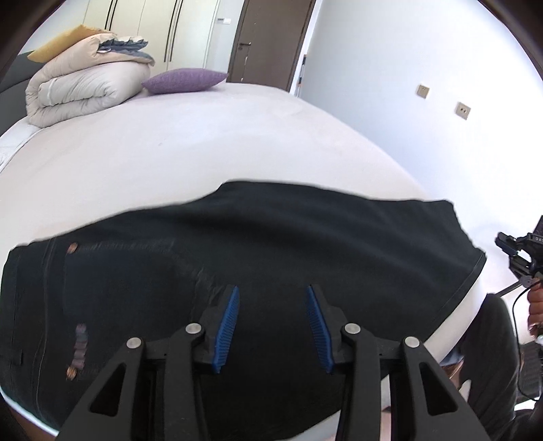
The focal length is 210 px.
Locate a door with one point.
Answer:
(268,41)

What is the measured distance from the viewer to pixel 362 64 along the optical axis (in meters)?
1.41

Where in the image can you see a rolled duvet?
(85,88)

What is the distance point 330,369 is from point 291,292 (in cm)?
10.2

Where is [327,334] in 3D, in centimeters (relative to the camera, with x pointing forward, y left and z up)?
(7.6, -2.3, -4.1)

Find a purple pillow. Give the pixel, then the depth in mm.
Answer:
[183, 80], 774 mm

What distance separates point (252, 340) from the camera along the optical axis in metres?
0.13

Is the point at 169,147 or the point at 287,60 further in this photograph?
the point at 287,60

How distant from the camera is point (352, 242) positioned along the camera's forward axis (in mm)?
215

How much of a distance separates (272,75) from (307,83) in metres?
0.54

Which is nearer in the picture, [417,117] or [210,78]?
[210,78]

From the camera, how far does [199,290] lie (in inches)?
5.84

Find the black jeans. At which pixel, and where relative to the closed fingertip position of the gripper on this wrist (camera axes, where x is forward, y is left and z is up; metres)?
(258, 258), offset (0.050, 0.011, 0.013)

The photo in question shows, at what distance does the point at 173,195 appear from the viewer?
10.36 inches

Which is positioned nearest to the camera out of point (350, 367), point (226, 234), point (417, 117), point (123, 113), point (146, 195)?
point (350, 367)

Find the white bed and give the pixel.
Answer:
[190,149]

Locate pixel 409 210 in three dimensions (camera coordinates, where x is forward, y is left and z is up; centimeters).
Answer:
(29.6, -22.9, 3.8)

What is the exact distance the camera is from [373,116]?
1.51 m

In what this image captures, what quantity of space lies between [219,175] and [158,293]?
21.8cm

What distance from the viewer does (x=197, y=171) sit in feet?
1.03

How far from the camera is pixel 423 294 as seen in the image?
0.18 meters

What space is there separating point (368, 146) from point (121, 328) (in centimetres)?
72.3
